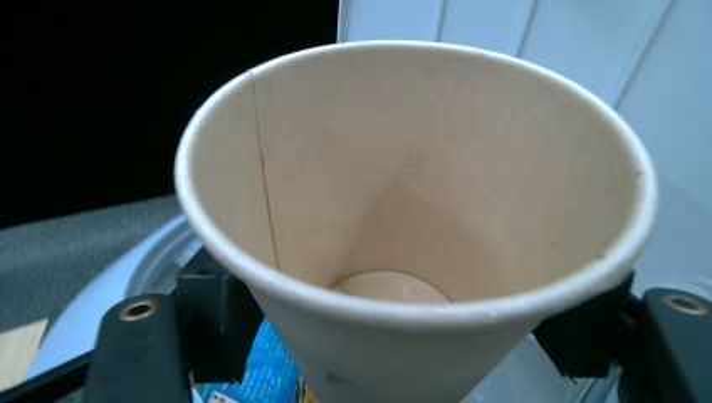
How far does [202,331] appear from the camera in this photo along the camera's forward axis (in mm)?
70

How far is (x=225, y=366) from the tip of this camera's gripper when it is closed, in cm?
5.9

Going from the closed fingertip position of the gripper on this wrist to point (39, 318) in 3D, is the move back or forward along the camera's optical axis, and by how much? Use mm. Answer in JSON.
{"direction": "forward", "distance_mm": 1044}

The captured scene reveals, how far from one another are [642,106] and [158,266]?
0.597 feet

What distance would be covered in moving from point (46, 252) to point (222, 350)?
5.598 ft

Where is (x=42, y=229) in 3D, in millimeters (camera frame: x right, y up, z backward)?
(-1222, -110, -1416)

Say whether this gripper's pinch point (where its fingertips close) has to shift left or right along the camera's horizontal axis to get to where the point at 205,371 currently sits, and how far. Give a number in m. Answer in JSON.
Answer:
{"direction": "left", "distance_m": 0.039}

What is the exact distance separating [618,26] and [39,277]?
1.69 metres

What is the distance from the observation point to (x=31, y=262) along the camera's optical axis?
131.0cm

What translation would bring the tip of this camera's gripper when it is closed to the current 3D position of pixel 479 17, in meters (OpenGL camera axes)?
(0.034, 0.070, -0.013)

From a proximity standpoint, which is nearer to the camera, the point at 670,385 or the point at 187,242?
the point at 670,385

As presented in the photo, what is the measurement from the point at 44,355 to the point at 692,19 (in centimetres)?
21.3

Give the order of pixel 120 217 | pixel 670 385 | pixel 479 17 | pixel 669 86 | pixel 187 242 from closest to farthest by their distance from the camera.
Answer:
pixel 670 385
pixel 669 86
pixel 479 17
pixel 187 242
pixel 120 217

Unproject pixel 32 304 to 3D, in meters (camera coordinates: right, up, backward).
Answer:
(-1.059, -0.341, -1.191)

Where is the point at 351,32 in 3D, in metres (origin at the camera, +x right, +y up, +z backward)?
(-0.002, 0.078, -0.169)

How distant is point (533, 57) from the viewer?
4.60 inches

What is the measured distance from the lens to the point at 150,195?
4.560 ft

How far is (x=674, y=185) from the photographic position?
0.10 meters

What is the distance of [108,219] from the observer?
4.788 ft

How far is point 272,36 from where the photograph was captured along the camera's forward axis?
3.759 feet

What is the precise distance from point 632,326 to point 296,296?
6.1 cm

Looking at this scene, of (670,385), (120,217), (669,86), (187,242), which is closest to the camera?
(670,385)

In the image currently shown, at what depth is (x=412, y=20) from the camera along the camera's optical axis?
14.5 cm

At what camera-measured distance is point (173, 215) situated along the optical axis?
146.9cm

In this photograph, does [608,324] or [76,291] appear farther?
[76,291]

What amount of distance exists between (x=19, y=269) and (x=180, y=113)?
81.7 centimetres

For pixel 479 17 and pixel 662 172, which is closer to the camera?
pixel 662 172
